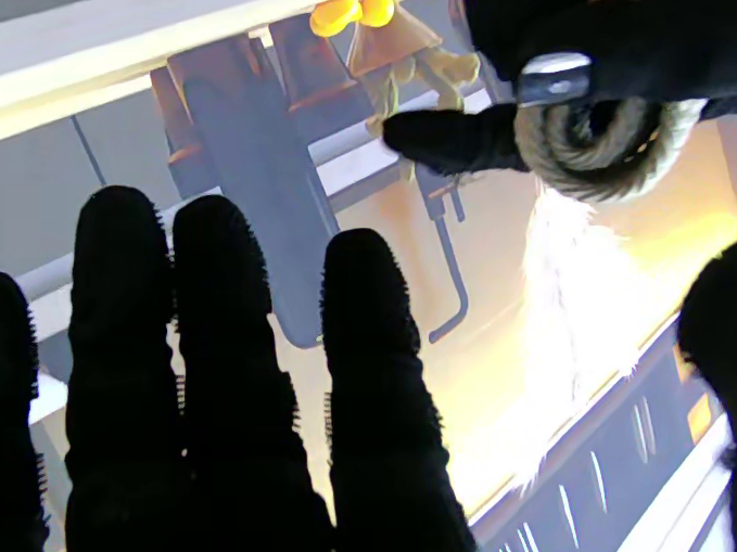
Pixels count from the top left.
Input: depth of point (341, 4) relative to point (8, 367), how much more
Reply in plain English.
Output: by 0.421 metres
Input: Tell me how far into the scene point (312, 298) sits, measured from the camera. Reply in plain English.
Output: Its depth is about 0.492 metres.
Input: Depth of point (130, 103) from the viewer? Reply in plain English.
Output: Roughly 0.398 metres from the viewpoint.
Input: How far away does point (443, 398) sit from the point where this was shot? Reply in plain English.
Output: Roughly 0.586 metres from the viewpoint.
Input: How far back from the lens is point (225, 65)? Reply in plain English.
Output: The depth is 0.443 metres.
